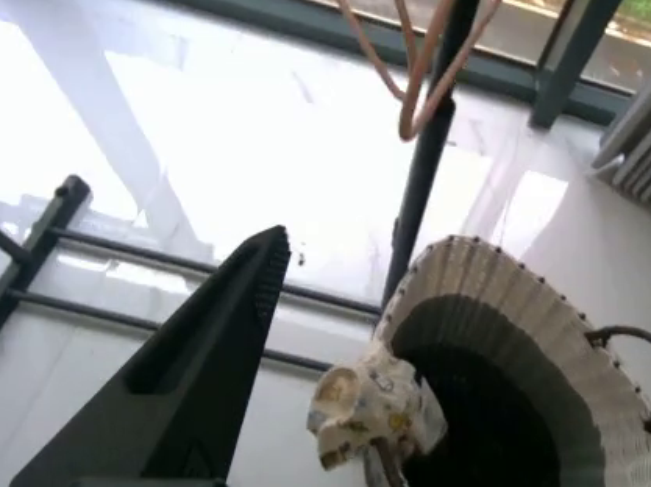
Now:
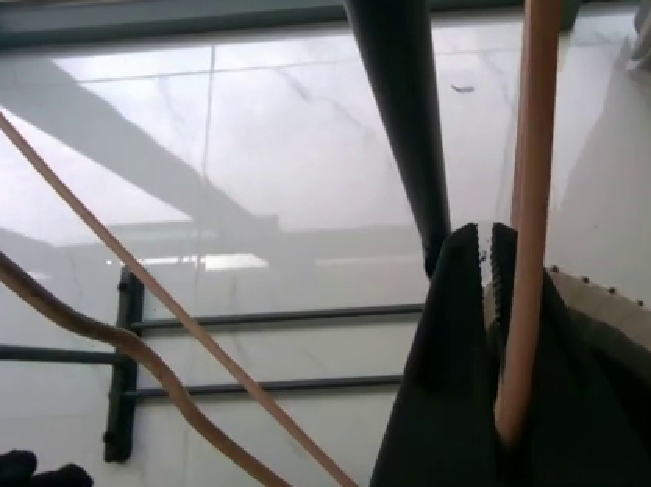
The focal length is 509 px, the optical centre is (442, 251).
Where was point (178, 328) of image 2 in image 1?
[100, 248]
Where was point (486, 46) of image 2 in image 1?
[476, 116]
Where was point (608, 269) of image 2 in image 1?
hidden
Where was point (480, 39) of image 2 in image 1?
[471, 110]
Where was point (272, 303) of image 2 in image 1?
[207, 256]
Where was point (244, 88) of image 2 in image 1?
[257, 73]
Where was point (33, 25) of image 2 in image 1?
out of view
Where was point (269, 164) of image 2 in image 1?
[254, 139]
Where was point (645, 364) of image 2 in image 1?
[548, 389]
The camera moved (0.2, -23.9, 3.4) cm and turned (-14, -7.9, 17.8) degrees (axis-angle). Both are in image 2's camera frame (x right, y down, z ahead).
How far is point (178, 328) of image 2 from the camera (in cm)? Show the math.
Same point in image 1: (100, 248)
Lens distortion: small
Corrected for the turn = (100, 248) rotated by (14, 7.9, -17.8) degrees = (187, 217)
Disparity in y = 217 − 328 = -111 px
Pixels from centre = 217 − 251 = -34 px
Depth = (focal length × move down − pixels from centre × move ahead) ÷ disparity = (509 × (-23.9) − (-34) × 3.4) ÷ (-111) = (-12165.1 − (-115.6)) ÷ (-111) = -12049.5 ÷ (-111) = 108.6 cm
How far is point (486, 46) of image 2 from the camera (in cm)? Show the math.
Same point in image 1: (476, 116)
Lens distortion: small
Corrected for the turn = (476, 116) rotated by (14, 7.9, -17.8) degrees = (485, -47)
Disparity in y = -47 − 46 = -93 px
Pixels from centre = -47 − 251 = -298 px
Depth = (focal length × move down − pixels from centre × move ahead) ÷ disparity = (509 × (-23.9) − (-298) × 3.4) ÷ (-93) = (-12165.1 − (-1013.2)) ÷ (-93) = -11151.9 ÷ (-93) = 119.9 cm
